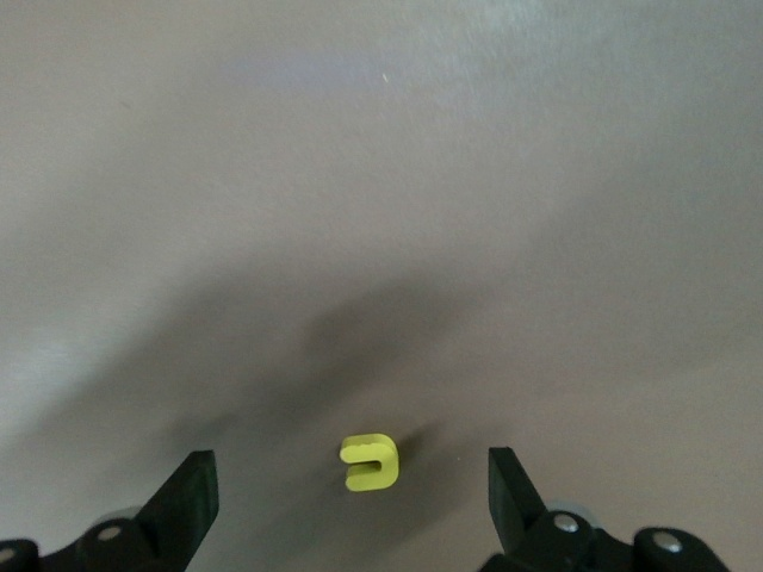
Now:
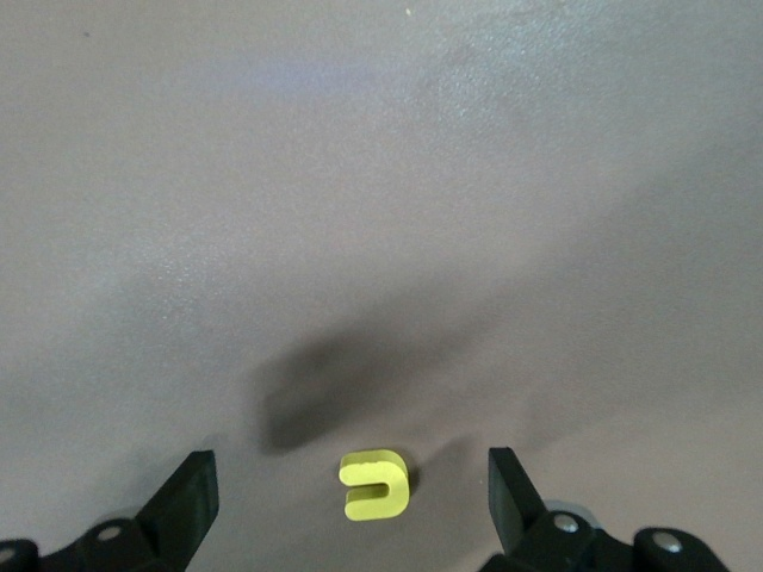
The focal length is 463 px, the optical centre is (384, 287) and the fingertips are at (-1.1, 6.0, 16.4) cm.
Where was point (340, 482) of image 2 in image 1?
[341, 460]
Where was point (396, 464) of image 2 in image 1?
[387, 445]
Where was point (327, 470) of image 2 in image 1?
[330, 444]
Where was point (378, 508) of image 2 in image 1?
[373, 481]
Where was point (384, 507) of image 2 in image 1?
[377, 480]
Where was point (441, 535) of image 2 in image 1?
[427, 503]
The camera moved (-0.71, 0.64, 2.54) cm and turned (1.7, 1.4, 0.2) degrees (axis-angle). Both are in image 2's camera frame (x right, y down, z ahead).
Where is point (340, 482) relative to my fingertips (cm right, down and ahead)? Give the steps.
Same point in image 1: (341, 460)
Lens distortion: small, but the shift is too small to rely on once the turn is undone
Depth ≈ 17.2 cm
Right of the camera = (x − centre x) × depth ÷ focal length = (340 − 384) × 17.2 ÷ 463 = -1.6 cm
Down from the camera = (y − centre y) × depth ÷ focal length = (482 − 287) × 17.2 ÷ 463 = 7.2 cm
Offset = (right, down, depth) − fingertips = (-1.6, 7.2, 17.2) − (-1.1, 6.0, 16.4) = (-0.5, 1.2, 0.8) cm
Would the fingertips close on that exact spot? maybe
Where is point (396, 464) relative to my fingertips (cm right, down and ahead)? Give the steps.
Same point in image 1: (387, 445)
Lens distortion: small
Corrected for the turn = (387, 445) rotated by (-1.7, -1.4, -0.2) degrees = (376, 461)
Parallax in x = 376 − 396 = -20 px
Pixels from centre = 376 − 384 = -8 px
Depth = (focal length × move right − pixels from centre × move ahead) ÷ parallax = (463 × (-0.71) − (-8) × 2.54) ÷ (-20) = (-328.73 − (-20.32)) ÷ (-20) = -308.41 ÷ (-20) = 15.4 cm
Right of the camera = (x − centre x) × depth ÷ focal length = (396 − 384) × 15.4 ÷ 463 = 0.4 cm
Down from the camera = (y − centre y) × depth ÷ focal length = (464 − 287) × 15.4 ÷ 463 = 5.9 cm
Offset = (right, down, depth) − fingertips = (0.4, 5.9, 15.4) − (-1.1, 6.0, 16.4) = (1.5, -0.1, -1.0) cm
Would the fingertips close on that exact spot? yes
